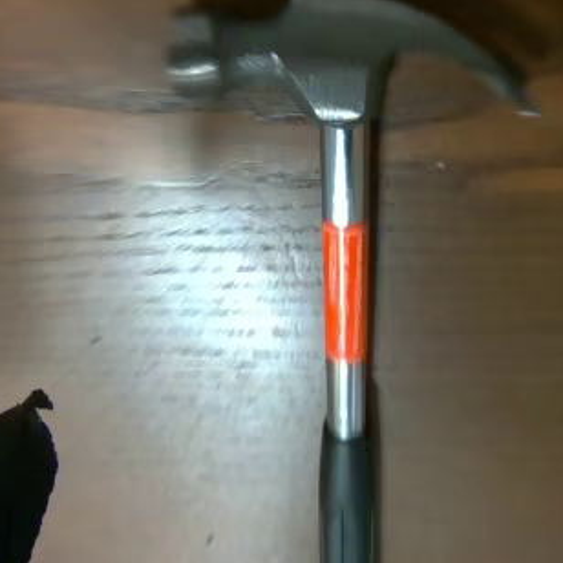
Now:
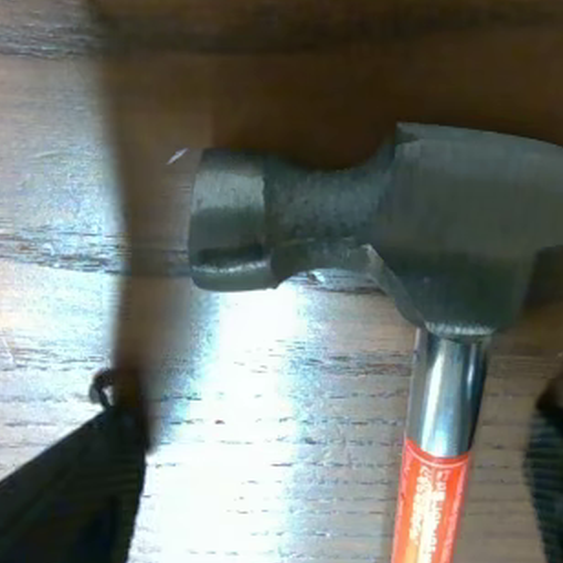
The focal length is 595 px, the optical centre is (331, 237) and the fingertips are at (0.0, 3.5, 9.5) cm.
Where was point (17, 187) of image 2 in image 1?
[63, 49]
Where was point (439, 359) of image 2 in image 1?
[332, 145]
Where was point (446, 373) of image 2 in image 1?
[339, 156]
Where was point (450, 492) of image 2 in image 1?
[353, 257]
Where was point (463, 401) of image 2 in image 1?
[353, 180]
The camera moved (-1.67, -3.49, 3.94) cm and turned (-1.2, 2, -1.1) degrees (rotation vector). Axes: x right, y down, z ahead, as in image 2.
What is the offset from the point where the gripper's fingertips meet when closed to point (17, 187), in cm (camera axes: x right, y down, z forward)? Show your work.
In image 1: (63, 49)
Lens distortion: small
Corrected for the turn = (63, 49) rotated by (1.2, -2, 1.1) degrees = (39, 27)
Disparity in y = 27 - 187 = -160 px
Pixels from centre = 27 - 237 = -210 px
Depth = (focal length * move down - pixels from centre * move ahead) / disparity = (595 * (-3.49) - (-210) * 3.94) / (-160) = (-2076.55 - (-827.4)) / (-160) = -1249.15 / (-160) = 7.8 cm
Right of the camera = (x - centre x) * depth / focal length = (17 - 331) * 7.8 / 595 = -4.1 cm
Down from the camera = (y - centre y) * depth / focal length = (187 - 237) * 7.8 / 595 = -0.7 cm
Offset = (right, down, depth) - fingertips = (-4.1, -0.7, 7.8) - (0.0, 3.5, 9.5) = (-4.1, -4.2, -1.7) cm
Between the fingers? no
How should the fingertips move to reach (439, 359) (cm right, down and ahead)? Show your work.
In image 1: (332, 145)
Lens distortion: small
Corrected for the turn = (332, 145) rotated by (1.2, -2, 1.1) degrees = (313, 132)
Disparity in y = 132 - 359 = -227 px
Pixels from centre = 132 - 237 = -105 px
Depth = (focal length * move down - pixels from centre * move ahead) / disparity = (595 * (-3.49) - (-105) * 3.94) / (-227) = (-2076.55 - (-413.7)) / (-227) = -1662.85 / (-227) = 7.3 cm
Right of the camera = (x - centre x) * depth / focal length = (439 - 331) * 7.3 / 595 = 1.3 cm
Down from the camera = (y - centre y) * depth / focal length = (359 - 237) * 7.3 / 595 = 1.5 cm
Offset = (right, down, depth) - fingertips = (1.3, 1.5, 7.3) - (0.0, 3.5, 9.5) = (1.3, -2.0, -2.2) cm
Between the fingers? no
